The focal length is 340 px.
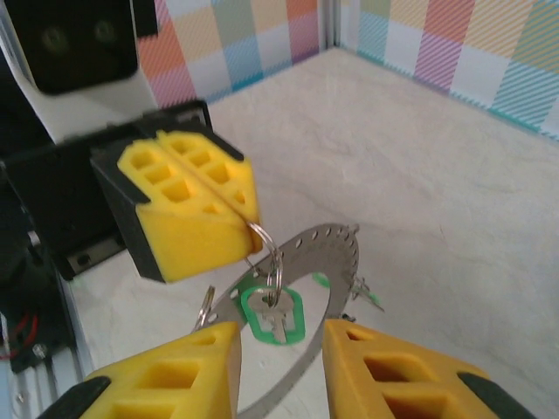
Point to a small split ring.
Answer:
[266,254]

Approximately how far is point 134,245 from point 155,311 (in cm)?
32.7

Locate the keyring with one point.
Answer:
(342, 254)

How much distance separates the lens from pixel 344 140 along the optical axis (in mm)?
596

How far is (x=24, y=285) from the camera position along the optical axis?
40.8 cm

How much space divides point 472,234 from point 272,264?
40.5 centimetres

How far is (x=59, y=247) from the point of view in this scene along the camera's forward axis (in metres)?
0.15

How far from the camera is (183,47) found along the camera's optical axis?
687mm

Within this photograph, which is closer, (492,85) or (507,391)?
(507,391)

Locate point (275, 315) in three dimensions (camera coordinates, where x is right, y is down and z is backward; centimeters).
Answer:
(0.0, 4.1, -13.3)

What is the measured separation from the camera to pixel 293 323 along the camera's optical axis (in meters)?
0.14

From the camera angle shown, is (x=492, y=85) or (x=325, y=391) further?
(x=492, y=85)

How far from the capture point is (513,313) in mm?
370

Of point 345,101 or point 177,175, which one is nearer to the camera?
point 177,175

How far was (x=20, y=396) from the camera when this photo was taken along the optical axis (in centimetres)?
38.2

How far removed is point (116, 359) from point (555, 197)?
59.9 cm

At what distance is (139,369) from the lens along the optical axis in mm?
67

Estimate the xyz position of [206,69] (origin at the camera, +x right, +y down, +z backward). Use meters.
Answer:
(-0.149, -0.307, -0.742)

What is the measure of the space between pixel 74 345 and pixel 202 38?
596 mm
